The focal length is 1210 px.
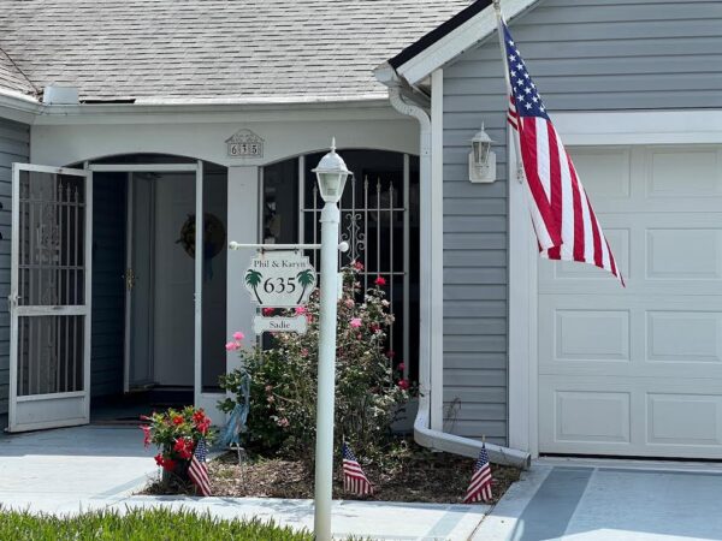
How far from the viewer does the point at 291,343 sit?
29.6ft

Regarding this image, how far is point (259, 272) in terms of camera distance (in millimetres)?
6805

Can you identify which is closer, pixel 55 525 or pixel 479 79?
pixel 55 525

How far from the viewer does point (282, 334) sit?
29.9ft

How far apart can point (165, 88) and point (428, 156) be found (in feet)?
9.97

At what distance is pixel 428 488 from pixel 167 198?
20.5ft

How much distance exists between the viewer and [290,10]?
12234mm

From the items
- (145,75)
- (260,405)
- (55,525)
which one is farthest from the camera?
(145,75)

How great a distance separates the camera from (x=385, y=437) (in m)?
9.16

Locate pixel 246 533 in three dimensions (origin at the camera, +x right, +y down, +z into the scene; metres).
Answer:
(-0.56, 1.28, 5.87)

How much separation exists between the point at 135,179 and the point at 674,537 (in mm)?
7955

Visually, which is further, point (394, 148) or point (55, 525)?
point (394, 148)

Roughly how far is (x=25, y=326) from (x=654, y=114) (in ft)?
18.3

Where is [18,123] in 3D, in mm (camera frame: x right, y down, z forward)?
(-3082, -1327, 10883)

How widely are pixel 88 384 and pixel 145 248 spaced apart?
2471 millimetres

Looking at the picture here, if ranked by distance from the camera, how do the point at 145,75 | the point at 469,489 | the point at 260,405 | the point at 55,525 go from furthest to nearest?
the point at 145,75 → the point at 260,405 → the point at 469,489 → the point at 55,525

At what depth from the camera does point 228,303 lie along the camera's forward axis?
35.5 ft

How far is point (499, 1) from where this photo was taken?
28.1 feet

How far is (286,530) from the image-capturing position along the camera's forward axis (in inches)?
235

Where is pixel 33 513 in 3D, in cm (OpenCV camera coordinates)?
(-191, 142, 703)

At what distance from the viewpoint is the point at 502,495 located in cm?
778

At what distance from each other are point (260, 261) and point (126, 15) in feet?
21.5

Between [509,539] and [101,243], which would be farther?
[101,243]
